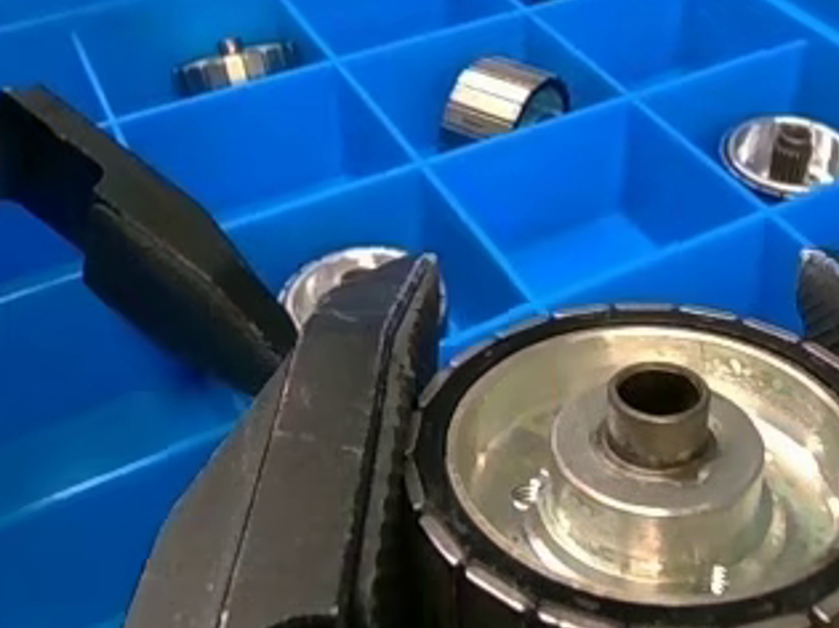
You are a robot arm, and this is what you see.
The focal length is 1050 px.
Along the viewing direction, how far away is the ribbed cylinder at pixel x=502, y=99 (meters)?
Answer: 0.247 m
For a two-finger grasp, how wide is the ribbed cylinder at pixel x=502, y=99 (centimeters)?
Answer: 2.7 cm
